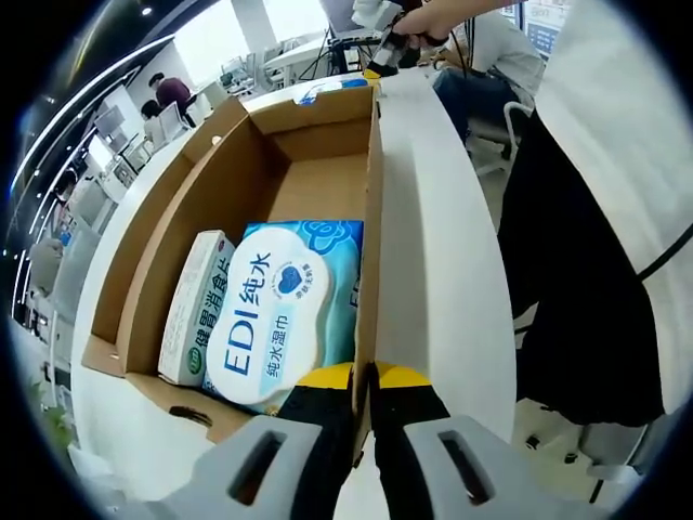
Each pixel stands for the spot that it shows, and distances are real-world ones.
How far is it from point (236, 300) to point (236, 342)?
0.026 m

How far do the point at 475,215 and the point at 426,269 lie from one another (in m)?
0.081

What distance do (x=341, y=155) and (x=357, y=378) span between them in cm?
26.1

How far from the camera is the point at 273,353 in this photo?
108mm

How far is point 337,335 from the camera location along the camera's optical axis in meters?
0.120

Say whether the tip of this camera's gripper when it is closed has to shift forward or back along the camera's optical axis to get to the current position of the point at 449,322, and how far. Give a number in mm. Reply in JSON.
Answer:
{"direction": "forward", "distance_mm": 37}

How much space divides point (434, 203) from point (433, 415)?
19.6 centimetres

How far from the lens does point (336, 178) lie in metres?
0.248

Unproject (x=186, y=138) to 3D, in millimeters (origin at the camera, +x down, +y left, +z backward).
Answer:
(-466, 627, -561)

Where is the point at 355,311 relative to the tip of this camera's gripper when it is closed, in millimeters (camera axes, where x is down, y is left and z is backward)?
(-24, -1, -8)

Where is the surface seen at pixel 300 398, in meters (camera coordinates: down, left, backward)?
(0.051, 0.022, -0.076)

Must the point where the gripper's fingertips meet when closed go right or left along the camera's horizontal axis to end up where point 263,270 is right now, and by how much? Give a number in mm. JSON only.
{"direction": "left", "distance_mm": 55}

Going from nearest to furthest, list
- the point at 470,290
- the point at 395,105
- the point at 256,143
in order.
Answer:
the point at 470,290 → the point at 256,143 → the point at 395,105

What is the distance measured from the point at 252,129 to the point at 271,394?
0.891ft

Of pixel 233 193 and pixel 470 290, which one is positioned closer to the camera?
pixel 470 290

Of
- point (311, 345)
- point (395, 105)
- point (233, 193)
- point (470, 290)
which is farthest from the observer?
point (395, 105)

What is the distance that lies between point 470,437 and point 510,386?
124mm

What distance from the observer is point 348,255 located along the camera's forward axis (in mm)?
139

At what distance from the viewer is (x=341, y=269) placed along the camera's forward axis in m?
0.135

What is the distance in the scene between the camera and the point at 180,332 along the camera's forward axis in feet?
0.380

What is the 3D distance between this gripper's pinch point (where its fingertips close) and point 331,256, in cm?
6.0

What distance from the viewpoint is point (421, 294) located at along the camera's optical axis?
175 millimetres

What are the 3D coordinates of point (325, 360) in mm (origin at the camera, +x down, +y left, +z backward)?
(48, 17, -111)

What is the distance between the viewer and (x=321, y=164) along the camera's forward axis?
0.266 m

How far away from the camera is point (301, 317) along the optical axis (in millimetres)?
116

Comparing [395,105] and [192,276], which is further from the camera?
[395,105]

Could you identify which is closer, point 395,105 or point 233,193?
point 233,193
